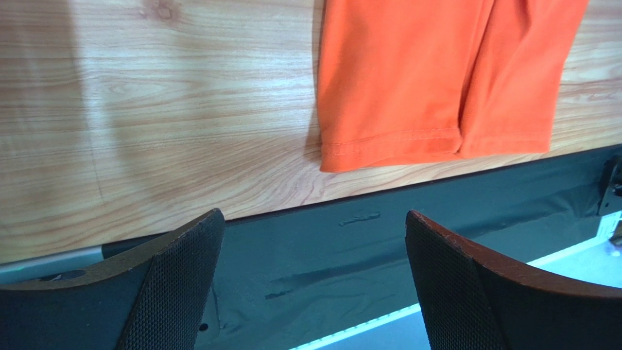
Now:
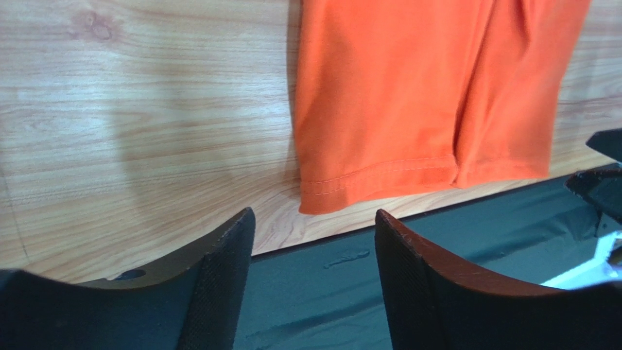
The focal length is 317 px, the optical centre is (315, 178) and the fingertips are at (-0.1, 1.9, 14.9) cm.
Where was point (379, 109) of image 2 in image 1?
[391, 83]
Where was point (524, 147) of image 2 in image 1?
[526, 123]
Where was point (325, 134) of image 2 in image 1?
[344, 103]
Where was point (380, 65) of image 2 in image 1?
[393, 44]
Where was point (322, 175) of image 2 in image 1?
[340, 138]
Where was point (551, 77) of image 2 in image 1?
[555, 58]
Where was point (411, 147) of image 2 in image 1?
[420, 119]
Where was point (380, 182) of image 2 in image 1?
[391, 149]
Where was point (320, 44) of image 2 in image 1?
[341, 24]
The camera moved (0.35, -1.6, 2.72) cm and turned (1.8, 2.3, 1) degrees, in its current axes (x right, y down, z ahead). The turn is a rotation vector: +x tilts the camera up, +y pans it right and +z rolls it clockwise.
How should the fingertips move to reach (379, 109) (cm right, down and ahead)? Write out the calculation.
In image 1: (391, 83)
Lens distortion: small
With the camera's turn undone = (391, 83) rotated by (-1.8, -2.3, -1) degrees = (376, 93)
Disparity in y = 93 - 109 = -16 px
Pixels from centre = 93 - 178 = -85 px
Depth = (focal length · move down - pixels from centre · move ahead) / disparity = (317 · (-1.6) - (-85) · 2.72) / (-16) = (-507.2 - (-231.2)) / (-16) = -276 / (-16) = 17.2 cm
Right of the camera = (x - centre x) · depth / focal length = (379 - 315) · 17.2 / 317 = 3.5 cm
Down from the camera = (y - centre y) · depth / focal length = (109 - 178) · 17.2 / 317 = -3.7 cm
Offset = (right, down, depth) - fingertips = (3.5, -3.7, 17.2) - (-0.1, 1.9, 14.9) = (3.6, -5.6, 2.3) cm
If I closed now, would that point be between the fingertips? no
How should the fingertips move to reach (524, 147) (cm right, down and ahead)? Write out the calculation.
In image 1: (526, 123)
Lens distortion: small
With the camera's turn undone = (526, 123) rotated by (-1.8, -2.3, -1) degrees = (506, 131)
Disparity in x = 506 - 524 = -18 px
Pixels from centre = 506 - 315 = 191 px
Depth = (focal length · move right - pixels from centre · move ahead) / disparity = (317 · 0.35 - 191 · 2.72) / (-18) = (110.95 - 519.52) / (-18) = -408.57 / (-18) = 22.7 cm
Right of the camera ≈ 15.2 cm
Down from the camera ≈ -2.3 cm
Offset = (right, down, depth) - fingertips = (15.2, -2.3, 22.7) - (-0.1, 1.9, 14.9) = (15.3, -4.2, 7.8) cm
If I closed now, would that point be between the fingertips? no
